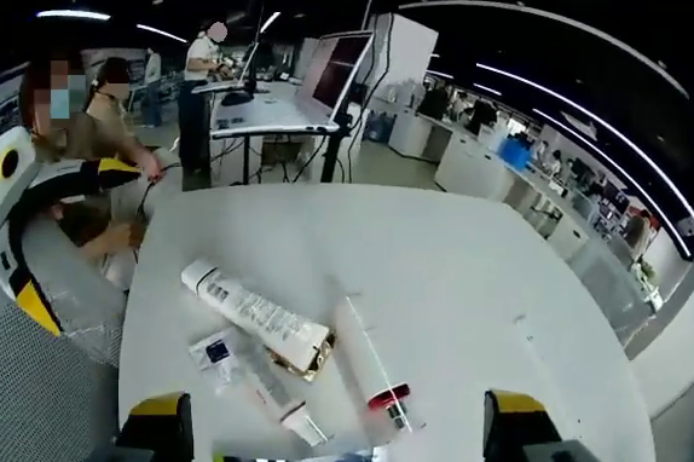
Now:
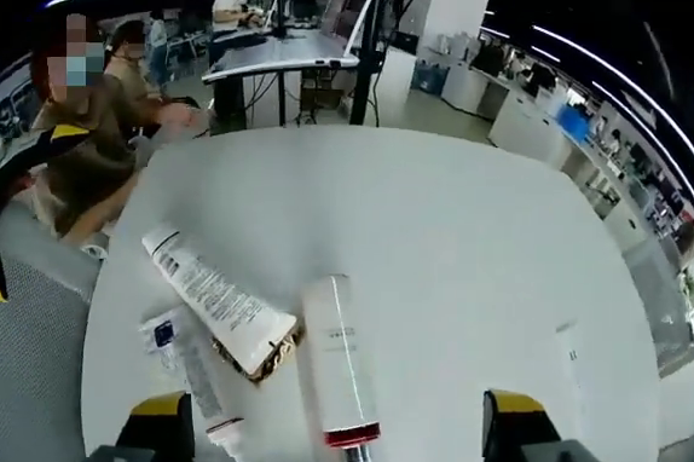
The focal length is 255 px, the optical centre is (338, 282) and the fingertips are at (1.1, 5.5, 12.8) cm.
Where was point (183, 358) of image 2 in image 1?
[250, 364]
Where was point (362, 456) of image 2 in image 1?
[401, 409]
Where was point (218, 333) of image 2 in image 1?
[271, 343]
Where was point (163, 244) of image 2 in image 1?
[206, 277]
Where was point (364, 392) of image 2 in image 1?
[390, 370]
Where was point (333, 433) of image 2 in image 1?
[374, 398]
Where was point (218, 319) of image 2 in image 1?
[271, 332]
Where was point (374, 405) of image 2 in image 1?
[399, 375]
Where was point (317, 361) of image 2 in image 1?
[351, 356]
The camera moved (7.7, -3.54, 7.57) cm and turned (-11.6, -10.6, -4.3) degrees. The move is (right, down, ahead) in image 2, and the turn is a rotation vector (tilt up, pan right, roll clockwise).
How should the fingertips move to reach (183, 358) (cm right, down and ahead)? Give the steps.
Match in image 1: (250, 364)
Lens distortion: too large to triangulate
Depth by eye ~ 16.2 cm
Right of the camera ~ -11.8 cm
Down from the camera ~ 5.8 cm
From the fingertips = (right, down, depth) - fingertips = (-11.8, 5.8, 16.2) - (1.1, 5.5, 12.8) = (-12.9, 0.3, 3.4) cm
Would the fingertips close on that exact spot? no
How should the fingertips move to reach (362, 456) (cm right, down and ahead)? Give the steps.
Match in image 1: (401, 409)
Lens distortion: too large to triangulate
Depth by eye ~ 14.4 cm
Right of the camera ~ 1.6 cm
Down from the camera ~ 11.8 cm
From the fingertips = (right, down, depth) - fingertips = (1.6, 11.8, 14.4) - (1.1, 5.5, 12.8) = (0.5, 6.3, 1.6) cm
Would the fingertips close on that exact spot? no
